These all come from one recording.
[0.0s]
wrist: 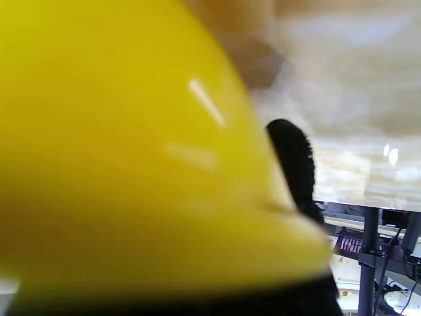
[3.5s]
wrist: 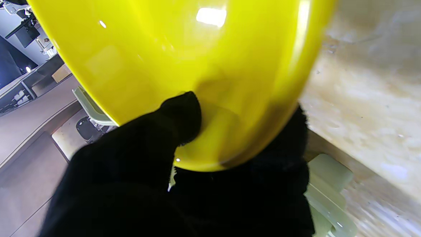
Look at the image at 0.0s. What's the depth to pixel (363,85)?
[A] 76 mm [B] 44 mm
A
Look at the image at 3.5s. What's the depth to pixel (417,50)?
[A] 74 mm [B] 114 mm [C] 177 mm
B
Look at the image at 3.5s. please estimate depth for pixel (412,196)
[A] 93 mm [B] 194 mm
B
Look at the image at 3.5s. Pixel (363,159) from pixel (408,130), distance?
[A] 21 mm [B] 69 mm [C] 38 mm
B
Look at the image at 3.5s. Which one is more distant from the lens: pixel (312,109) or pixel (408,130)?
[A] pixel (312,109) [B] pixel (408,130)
A
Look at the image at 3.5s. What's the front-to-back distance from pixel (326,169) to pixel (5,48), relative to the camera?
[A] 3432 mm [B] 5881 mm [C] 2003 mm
C
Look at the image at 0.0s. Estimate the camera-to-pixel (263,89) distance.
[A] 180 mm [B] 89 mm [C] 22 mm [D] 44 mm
B
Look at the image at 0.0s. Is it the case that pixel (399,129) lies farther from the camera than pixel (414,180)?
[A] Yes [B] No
B
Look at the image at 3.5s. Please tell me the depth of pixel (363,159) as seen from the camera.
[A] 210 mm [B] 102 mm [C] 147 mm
A
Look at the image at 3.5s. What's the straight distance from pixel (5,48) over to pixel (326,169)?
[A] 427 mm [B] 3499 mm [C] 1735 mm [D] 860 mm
B
